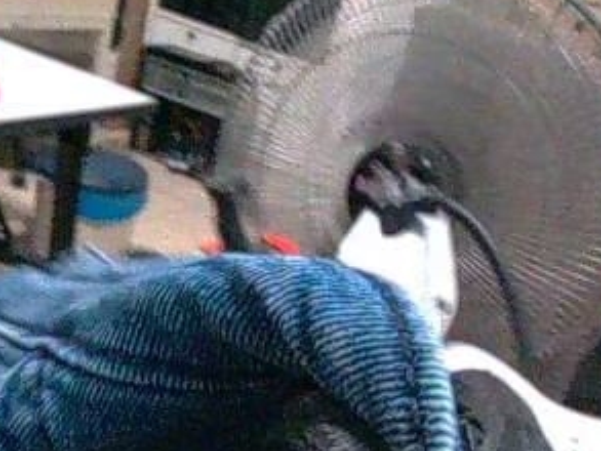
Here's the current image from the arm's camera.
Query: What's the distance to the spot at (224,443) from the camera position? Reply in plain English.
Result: The camera sees the spot at (224,443) at a depth of 0.096 m.
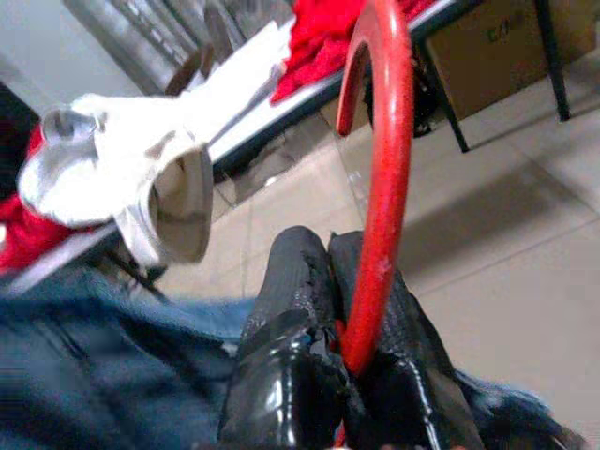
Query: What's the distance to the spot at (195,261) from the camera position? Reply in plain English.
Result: The camera sees the spot at (195,261) at a depth of 0.544 m.
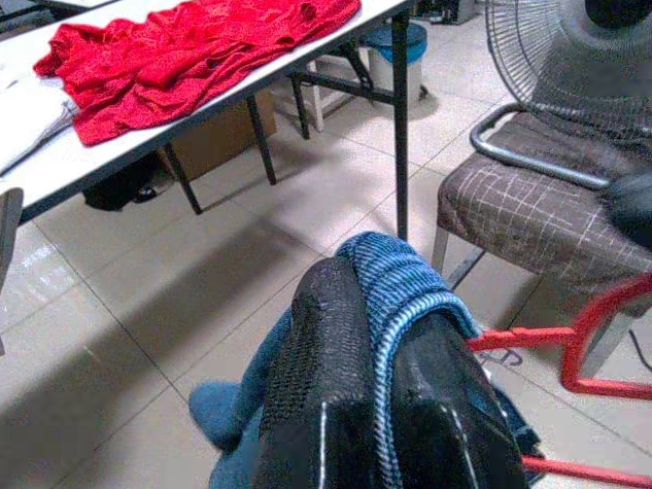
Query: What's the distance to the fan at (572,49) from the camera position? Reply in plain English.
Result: The camera sees the fan at (572,49) at a depth of 0.733 m.
